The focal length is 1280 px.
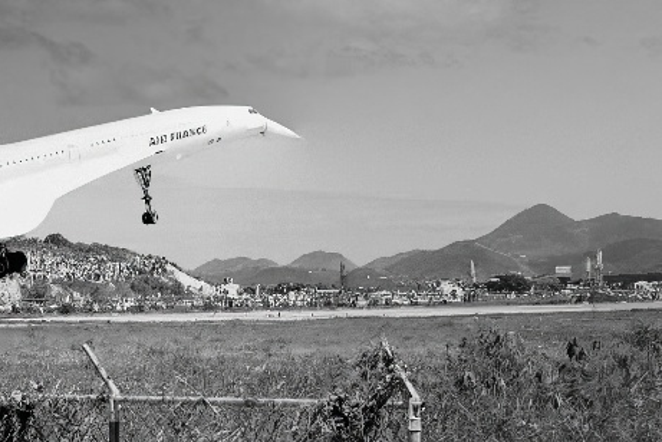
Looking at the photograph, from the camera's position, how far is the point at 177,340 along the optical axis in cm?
5017

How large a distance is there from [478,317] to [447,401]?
52.2 metres

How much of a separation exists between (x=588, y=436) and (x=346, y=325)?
46.0 metres

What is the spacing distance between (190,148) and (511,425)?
34.9 metres

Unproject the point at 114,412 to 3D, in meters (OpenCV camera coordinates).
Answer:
(-1.62, 1.44, 9.59)

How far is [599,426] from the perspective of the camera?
1853cm

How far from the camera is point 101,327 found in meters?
57.7

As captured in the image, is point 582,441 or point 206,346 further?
point 206,346

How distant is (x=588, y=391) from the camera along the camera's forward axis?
21.8 m

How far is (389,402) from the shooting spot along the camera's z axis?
9348 millimetres

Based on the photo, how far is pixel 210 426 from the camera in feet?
53.3

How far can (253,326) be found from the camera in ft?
201

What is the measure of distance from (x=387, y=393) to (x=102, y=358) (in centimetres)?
3287

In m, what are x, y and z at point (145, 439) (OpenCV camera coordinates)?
(-2.15, 2.54, 14.88)

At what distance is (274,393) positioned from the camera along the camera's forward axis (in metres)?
24.5

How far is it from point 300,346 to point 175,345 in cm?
483

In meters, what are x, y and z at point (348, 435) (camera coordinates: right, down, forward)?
(0.13, 1.58, 9.43)

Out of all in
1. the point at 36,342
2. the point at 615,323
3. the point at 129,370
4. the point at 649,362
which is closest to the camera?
the point at 649,362

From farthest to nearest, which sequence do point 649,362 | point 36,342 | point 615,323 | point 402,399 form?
point 615,323
point 36,342
point 649,362
point 402,399

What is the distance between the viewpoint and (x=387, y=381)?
925 centimetres

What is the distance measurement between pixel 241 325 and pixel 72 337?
43.4 feet

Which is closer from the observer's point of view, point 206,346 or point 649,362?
point 649,362

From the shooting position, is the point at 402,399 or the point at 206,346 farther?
the point at 206,346
